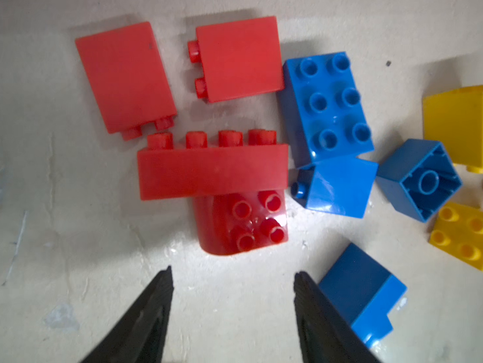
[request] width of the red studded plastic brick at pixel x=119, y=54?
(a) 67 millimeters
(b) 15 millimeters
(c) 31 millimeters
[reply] c
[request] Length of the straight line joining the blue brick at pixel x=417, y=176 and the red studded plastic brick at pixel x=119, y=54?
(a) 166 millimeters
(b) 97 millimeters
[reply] a
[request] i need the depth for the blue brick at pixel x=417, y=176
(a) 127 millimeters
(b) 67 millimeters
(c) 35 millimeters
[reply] a
